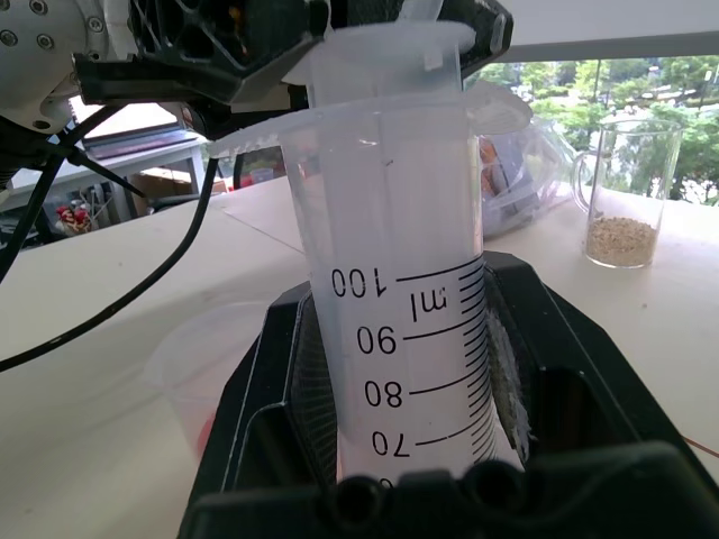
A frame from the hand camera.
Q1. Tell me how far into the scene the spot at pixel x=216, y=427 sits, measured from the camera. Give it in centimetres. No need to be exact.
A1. 6 cm

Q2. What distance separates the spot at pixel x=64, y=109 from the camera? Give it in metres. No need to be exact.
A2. 0.21 m

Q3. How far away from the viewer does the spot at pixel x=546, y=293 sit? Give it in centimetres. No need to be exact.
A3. 7 cm

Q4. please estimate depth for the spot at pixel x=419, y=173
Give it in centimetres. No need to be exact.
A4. 7 cm

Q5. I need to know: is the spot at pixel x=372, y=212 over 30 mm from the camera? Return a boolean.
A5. true

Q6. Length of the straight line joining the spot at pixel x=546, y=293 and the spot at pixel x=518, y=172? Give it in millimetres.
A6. 462 mm

